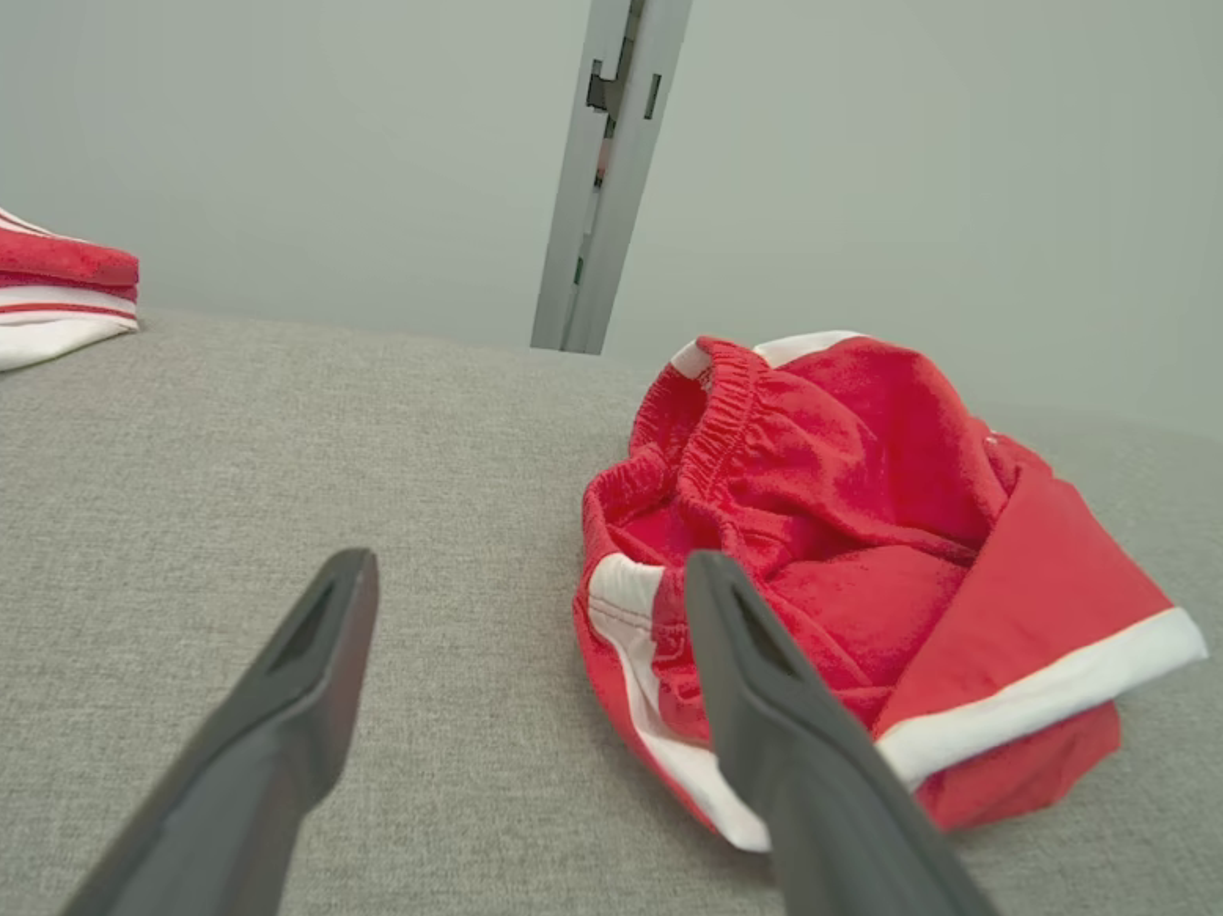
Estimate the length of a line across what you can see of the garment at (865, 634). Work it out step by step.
Real size ≈ 19.2 cm
Edge pixels: (637, 417), (1045, 805)
Size in the image = √((1045 − 637)² + (805 − 417)²) = 563 px
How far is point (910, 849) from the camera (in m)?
0.06
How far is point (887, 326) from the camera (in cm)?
80.7
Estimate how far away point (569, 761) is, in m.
0.21
